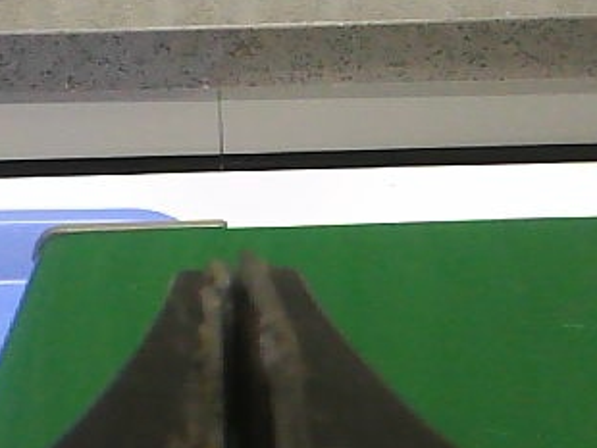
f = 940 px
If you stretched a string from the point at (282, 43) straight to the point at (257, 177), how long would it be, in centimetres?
8.7 cm
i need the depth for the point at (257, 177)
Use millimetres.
588 mm
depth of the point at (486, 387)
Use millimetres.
308 mm
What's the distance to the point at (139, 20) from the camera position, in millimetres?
562 mm
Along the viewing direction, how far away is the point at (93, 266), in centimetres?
37.1 cm
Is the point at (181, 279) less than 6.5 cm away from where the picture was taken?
No
